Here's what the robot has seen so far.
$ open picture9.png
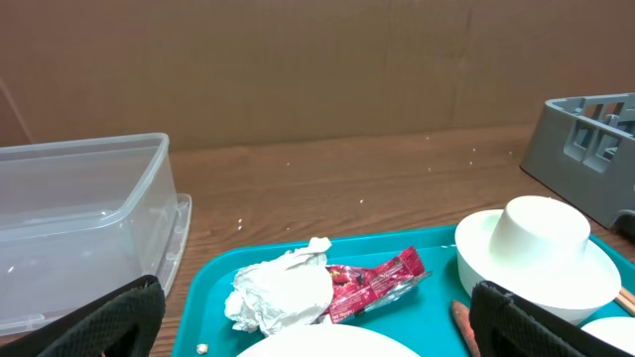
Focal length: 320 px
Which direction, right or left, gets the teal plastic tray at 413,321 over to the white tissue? left
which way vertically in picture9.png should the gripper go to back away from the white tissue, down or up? up
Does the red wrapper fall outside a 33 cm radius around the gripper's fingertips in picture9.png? no
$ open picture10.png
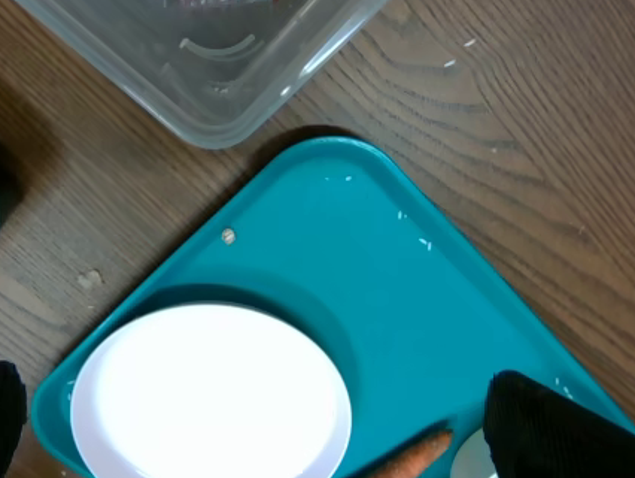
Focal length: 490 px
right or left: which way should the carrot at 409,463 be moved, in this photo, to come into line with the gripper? left
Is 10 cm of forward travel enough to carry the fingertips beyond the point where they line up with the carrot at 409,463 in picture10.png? no
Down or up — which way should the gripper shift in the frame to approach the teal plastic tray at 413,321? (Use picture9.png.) down
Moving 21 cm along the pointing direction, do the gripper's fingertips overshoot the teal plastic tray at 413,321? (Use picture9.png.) yes
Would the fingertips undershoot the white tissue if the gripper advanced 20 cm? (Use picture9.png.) no
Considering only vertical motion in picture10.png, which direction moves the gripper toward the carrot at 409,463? down
